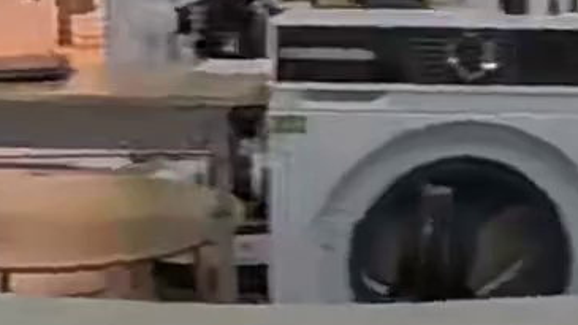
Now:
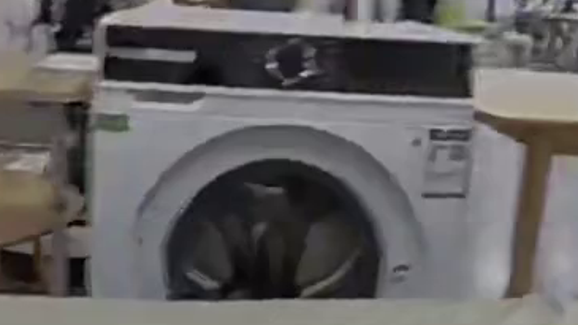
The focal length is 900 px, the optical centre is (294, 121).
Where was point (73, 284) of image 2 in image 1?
[248, 291]
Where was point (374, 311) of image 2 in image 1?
out of view
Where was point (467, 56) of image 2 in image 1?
out of view
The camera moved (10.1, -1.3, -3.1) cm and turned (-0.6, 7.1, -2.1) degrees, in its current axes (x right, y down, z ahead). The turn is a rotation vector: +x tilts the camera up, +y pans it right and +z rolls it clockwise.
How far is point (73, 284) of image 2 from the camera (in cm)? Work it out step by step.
Same point in image 1: (248, 291)
Lens distortion: too large to triangulate
Estimated depth ~ 169.2 cm
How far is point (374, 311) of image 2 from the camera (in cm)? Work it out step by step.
Same point in image 1: out of view, so can't triangulate
Estimated depth ~ 93.3 cm
